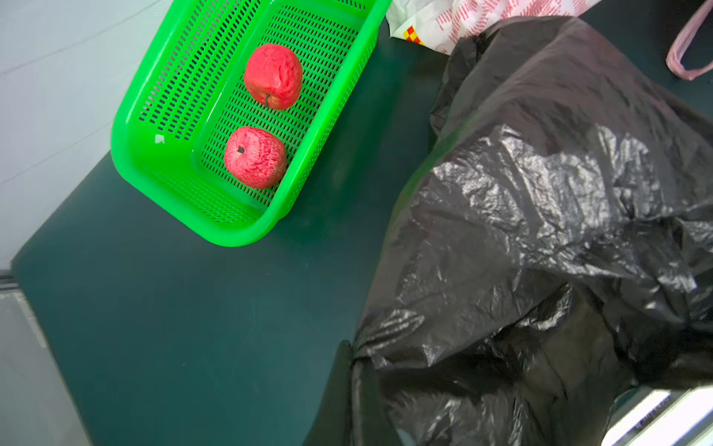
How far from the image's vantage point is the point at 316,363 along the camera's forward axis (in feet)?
1.067

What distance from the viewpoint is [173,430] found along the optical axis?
0.359 metres

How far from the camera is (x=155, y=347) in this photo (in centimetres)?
38.1

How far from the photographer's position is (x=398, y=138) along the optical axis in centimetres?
33.3

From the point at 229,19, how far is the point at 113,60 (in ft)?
0.549

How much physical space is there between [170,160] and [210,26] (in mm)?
181

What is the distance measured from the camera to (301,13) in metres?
0.373

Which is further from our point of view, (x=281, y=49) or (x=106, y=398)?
(x=106, y=398)

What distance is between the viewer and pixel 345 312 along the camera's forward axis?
0.324m

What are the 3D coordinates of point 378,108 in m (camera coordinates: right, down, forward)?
(0.035, -0.138, 0.343)

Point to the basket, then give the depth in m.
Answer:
(129, 161), 0.296 m

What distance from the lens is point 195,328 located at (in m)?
0.369

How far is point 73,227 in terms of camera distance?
443 millimetres

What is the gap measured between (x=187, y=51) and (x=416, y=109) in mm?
311

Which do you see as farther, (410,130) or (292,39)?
(292,39)

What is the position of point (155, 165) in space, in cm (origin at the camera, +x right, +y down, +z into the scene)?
(-26.0, -6.2, 32.7)

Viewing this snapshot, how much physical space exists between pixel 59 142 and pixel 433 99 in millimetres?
534

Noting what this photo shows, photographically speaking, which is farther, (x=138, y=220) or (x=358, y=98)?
(x=138, y=220)
